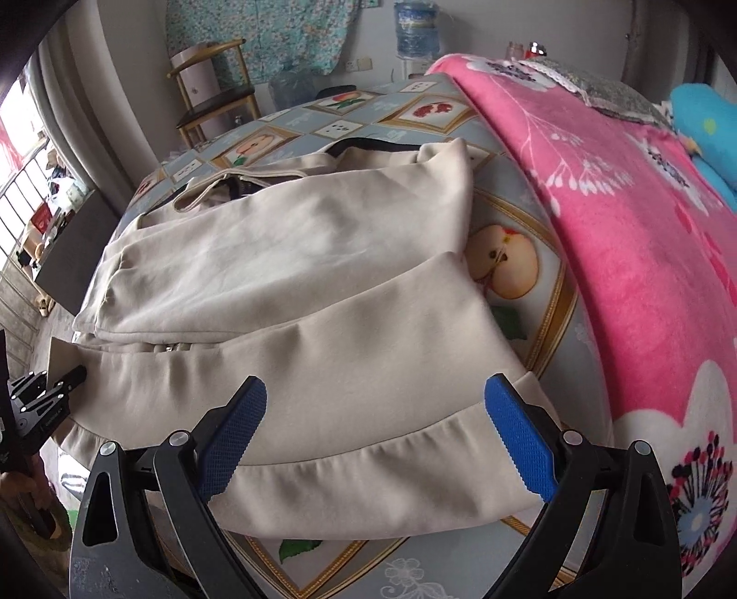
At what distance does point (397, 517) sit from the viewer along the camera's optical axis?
10.7 centimetres

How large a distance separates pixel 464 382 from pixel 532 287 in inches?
3.71

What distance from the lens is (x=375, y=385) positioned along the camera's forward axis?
0.489 feet

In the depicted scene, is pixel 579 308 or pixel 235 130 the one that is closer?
pixel 579 308

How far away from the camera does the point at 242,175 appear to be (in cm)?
25.5

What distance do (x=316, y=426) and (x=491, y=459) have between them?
9.5cm

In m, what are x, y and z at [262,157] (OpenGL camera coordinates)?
(-0.168, 0.213, -0.353)

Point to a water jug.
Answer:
[417, 30]

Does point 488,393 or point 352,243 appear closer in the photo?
point 488,393

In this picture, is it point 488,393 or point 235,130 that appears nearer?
point 488,393

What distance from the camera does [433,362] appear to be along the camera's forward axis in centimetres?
14.6

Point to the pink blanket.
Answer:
[612,193]

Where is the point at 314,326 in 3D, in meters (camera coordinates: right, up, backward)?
(-0.037, -0.015, -0.168)

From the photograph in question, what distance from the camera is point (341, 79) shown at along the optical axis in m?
1.39

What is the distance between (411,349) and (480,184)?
0.587 feet

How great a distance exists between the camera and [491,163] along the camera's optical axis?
253 millimetres

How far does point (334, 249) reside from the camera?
20.2 centimetres

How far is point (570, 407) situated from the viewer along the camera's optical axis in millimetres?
136

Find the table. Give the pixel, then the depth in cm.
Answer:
[547, 294], 17.4 cm

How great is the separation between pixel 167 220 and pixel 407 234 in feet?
1.06
